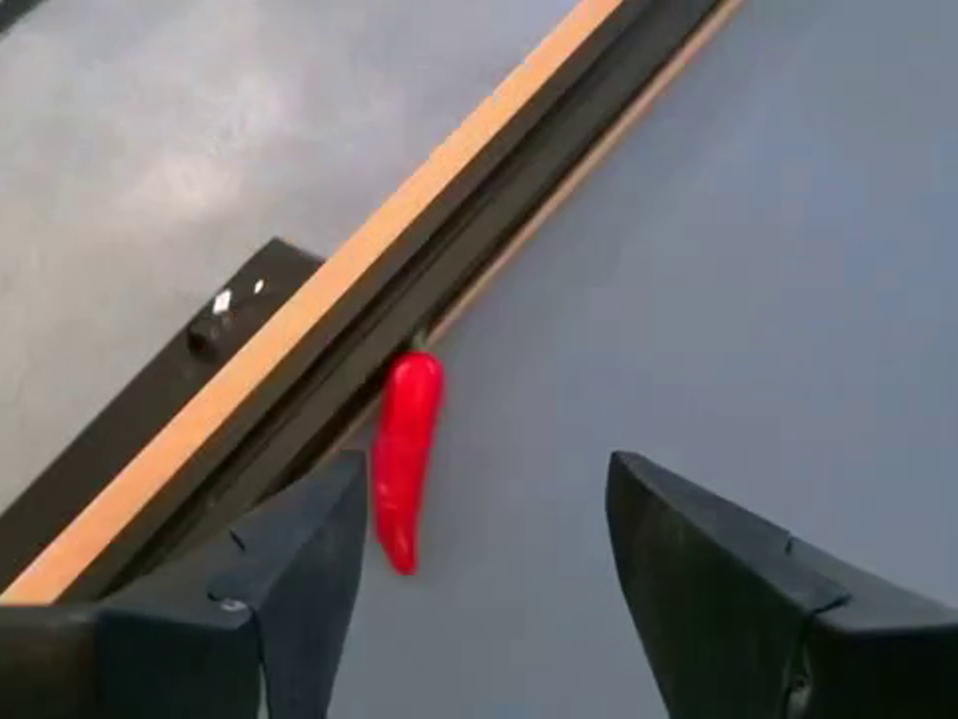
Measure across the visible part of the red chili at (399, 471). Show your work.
True size ≈ 5.2 cm
Edges: (387, 555), (418, 352)
Size in pixels = √((418 − 387)² + (555 − 352)²) = 205 px
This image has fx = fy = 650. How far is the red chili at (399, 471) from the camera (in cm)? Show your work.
Depth = focal length × true size / size in pixels = 650 × 5.2 / 205 = 16.5 cm
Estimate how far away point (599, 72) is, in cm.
18.8
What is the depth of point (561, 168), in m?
0.18
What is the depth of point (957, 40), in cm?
20.8
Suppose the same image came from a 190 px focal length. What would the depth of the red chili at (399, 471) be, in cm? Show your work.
Depth = focal length × true size / size in pixels = 190 × 5.2 / 205 = 4.8 cm
